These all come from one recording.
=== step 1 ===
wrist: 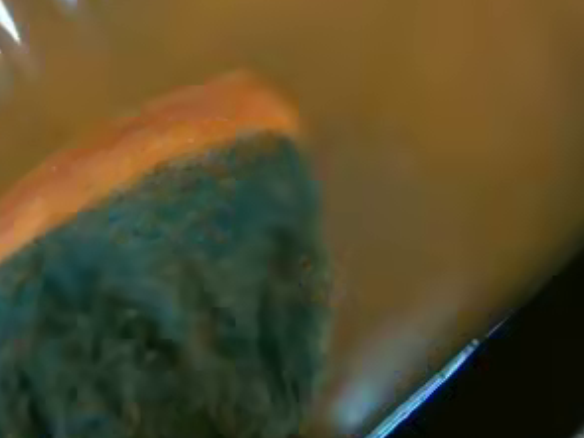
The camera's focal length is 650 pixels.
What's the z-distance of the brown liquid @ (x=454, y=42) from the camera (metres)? 0.153 metres.
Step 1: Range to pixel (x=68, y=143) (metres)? 0.127 metres.
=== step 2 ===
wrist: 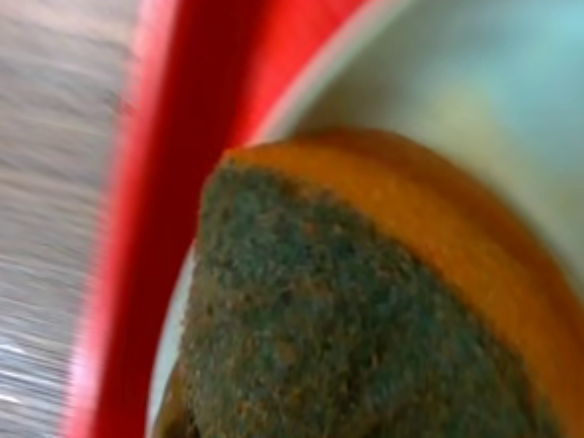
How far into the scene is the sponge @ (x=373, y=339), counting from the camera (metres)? 0.075 metres.
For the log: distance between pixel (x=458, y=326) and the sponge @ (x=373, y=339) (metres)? 0.011 metres.
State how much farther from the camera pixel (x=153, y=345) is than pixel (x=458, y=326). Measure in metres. 0.037 metres.
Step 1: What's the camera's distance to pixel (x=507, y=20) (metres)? 0.157 metres.
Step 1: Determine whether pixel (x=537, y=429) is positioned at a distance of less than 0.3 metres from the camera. Yes.
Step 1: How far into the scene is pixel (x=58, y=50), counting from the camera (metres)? 0.124 metres.
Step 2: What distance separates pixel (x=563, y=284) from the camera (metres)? 0.097 metres.
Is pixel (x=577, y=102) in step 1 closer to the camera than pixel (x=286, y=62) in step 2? No.
